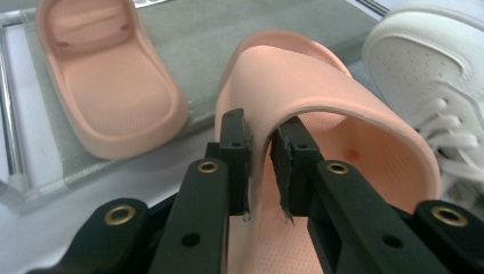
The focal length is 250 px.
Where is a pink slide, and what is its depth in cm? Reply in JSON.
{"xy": [123, 103], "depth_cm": 19.3}
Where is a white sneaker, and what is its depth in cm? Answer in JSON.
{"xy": [424, 47], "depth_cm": 17.4}
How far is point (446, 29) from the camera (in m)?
0.164
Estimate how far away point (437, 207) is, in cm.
6.2
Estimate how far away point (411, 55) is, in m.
0.184
